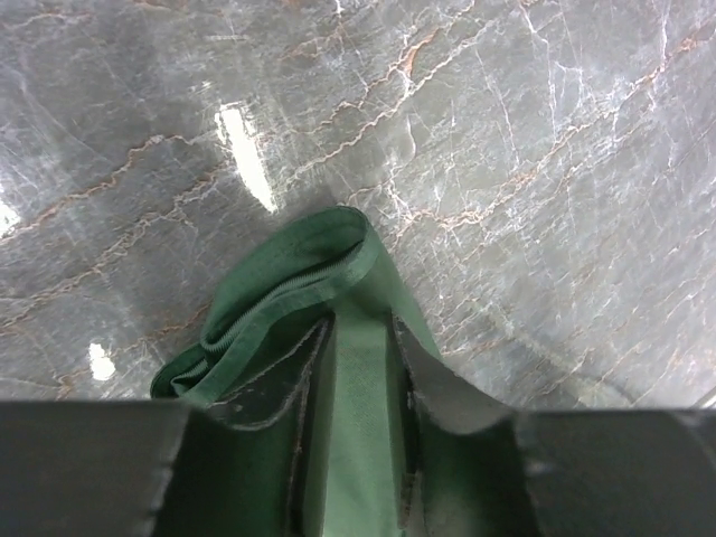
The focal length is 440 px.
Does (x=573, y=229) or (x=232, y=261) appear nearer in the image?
(x=232, y=261)

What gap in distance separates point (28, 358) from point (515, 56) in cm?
17.8

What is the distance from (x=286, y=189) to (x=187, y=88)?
1.49 inches

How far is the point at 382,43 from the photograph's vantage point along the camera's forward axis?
0.129 m

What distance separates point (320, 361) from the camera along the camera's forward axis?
11.7 centimetres

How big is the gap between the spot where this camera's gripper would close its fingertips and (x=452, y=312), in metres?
0.060

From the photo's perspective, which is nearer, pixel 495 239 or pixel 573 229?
pixel 495 239

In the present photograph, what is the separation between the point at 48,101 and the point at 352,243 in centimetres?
8.8

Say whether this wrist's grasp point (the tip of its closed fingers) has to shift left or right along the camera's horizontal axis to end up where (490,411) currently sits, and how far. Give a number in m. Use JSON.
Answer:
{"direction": "right", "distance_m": 0.023}

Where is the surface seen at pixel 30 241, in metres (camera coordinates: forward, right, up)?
(0.105, -0.081, 0.007)

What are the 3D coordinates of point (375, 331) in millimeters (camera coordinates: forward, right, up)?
(165, 4, -23)

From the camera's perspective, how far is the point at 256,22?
4.34 inches

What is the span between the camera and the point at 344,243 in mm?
146

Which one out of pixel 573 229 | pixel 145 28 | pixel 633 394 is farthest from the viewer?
pixel 633 394

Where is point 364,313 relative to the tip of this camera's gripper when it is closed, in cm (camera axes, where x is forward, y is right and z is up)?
(0.9, 0.2, 0.3)

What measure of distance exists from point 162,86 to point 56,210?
0.040 meters

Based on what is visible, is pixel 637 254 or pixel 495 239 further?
pixel 637 254

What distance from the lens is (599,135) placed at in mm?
195

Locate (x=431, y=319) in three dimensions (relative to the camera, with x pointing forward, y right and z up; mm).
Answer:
(188, 29, -21)

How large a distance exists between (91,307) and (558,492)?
0.123 meters

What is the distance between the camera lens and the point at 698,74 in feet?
0.701

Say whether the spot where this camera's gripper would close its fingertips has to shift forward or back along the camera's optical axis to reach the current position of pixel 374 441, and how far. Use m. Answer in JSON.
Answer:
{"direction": "forward", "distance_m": 0.043}

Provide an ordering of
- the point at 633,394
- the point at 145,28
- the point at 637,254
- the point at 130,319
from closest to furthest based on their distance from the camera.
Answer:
the point at 145,28, the point at 130,319, the point at 637,254, the point at 633,394

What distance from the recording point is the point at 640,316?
29.1 centimetres

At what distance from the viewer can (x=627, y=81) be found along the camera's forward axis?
18.9 cm

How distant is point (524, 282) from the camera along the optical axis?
21.0cm

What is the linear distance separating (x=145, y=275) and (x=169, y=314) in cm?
1.5
